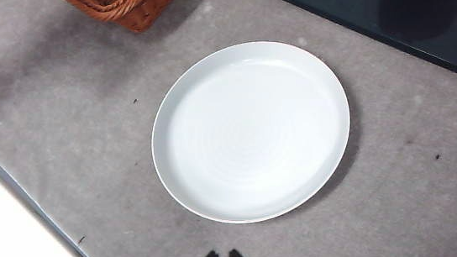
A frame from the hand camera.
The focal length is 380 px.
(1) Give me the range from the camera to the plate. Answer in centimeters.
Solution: ~36.3 cm
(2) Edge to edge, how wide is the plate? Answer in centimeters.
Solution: ~18.6 cm
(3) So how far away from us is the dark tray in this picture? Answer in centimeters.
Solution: ~37.4 cm
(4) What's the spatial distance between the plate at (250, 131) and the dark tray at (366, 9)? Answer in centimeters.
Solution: ~16.7 cm
